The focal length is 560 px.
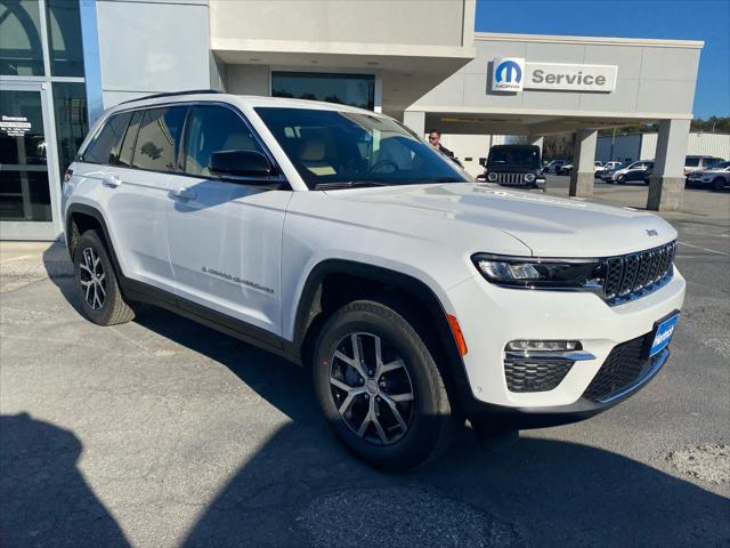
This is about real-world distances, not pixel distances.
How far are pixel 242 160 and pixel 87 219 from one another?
2.69m

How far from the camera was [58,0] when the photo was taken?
8680 millimetres

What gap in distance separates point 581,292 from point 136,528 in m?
2.14

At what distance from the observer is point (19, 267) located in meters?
7.39

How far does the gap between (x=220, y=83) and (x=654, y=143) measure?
5654 centimetres

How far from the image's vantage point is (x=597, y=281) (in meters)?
2.42

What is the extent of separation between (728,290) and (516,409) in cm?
618

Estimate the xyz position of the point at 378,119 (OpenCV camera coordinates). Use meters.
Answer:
(0.10, -1.18, 4.29)

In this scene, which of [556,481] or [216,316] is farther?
[216,316]

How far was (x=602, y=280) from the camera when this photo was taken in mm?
2432

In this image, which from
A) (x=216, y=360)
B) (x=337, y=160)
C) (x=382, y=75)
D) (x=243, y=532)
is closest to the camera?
(x=243, y=532)

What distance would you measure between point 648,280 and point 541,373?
2.95 feet

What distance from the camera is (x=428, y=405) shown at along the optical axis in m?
2.53

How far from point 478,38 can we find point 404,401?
16451 millimetres

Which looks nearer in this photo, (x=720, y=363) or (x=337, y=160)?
(x=337, y=160)

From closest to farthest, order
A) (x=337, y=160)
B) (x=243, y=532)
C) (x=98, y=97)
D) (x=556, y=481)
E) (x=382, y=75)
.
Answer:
1. (x=243, y=532)
2. (x=556, y=481)
3. (x=337, y=160)
4. (x=98, y=97)
5. (x=382, y=75)

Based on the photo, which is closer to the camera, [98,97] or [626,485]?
[626,485]

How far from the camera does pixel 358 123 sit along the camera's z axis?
3.95 meters

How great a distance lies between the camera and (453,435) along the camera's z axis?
2.62 metres

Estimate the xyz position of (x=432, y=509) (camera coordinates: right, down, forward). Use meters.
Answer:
(0.31, 1.08, 2.58)

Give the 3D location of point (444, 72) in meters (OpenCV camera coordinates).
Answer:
(1.63, -4.15, 11.59)

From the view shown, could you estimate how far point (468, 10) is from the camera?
379 inches

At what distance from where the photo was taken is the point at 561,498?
2.69 metres
